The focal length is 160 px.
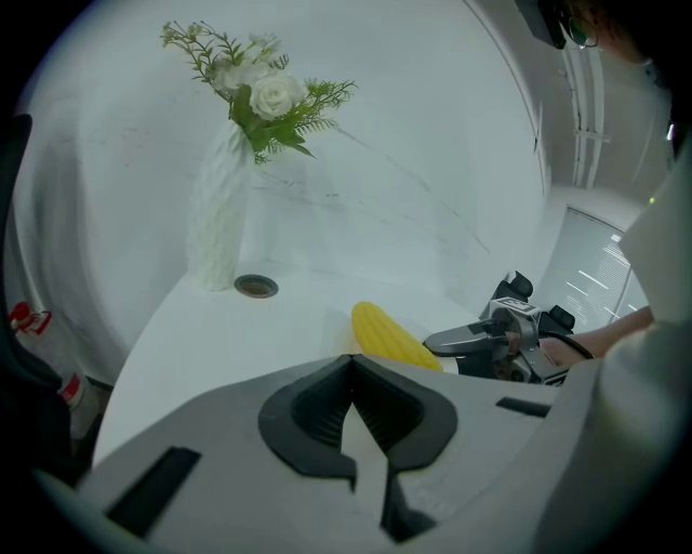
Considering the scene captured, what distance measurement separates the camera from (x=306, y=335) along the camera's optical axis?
0.634 ft

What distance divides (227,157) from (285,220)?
197 millimetres

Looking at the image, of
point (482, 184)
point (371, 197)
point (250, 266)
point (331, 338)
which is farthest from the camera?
point (482, 184)

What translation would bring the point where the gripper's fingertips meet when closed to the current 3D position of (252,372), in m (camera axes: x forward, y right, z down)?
(0.013, -0.094, 0.034)

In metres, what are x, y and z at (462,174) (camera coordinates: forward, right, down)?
(0.453, 0.401, -0.358)

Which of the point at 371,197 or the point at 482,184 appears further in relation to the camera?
the point at 482,184

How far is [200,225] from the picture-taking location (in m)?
0.144

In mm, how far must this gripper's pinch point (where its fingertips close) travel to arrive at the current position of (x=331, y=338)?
106

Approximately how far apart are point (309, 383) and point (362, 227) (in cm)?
38.2

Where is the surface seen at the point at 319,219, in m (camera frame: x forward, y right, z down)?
(0.353, -0.065, -0.129)

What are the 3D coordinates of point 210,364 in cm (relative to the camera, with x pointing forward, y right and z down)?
(10.9, -12.2, 7.8)

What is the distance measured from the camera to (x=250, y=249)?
31.9 centimetres

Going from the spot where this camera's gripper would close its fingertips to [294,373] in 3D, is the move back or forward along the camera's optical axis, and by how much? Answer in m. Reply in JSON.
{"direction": "back", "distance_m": 0.033}

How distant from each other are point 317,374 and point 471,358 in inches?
7.52

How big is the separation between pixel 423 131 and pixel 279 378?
1.881 ft

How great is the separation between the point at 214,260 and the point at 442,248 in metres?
0.668

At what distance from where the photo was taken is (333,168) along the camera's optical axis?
313 millimetres

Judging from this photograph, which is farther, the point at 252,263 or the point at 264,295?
the point at 252,263

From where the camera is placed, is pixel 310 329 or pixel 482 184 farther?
pixel 482 184

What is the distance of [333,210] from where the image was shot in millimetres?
356

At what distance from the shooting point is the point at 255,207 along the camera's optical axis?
289 millimetres

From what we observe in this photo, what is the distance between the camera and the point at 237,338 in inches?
5.80

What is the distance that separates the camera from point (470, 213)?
1.830 feet

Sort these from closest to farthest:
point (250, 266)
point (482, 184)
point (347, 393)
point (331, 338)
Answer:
point (347, 393)
point (331, 338)
point (250, 266)
point (482, 184)

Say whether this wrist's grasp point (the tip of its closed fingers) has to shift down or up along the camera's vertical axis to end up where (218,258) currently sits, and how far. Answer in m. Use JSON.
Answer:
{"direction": "up", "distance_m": 0.076}

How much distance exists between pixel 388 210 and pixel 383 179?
0.270ft

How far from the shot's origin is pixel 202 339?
0.409ft
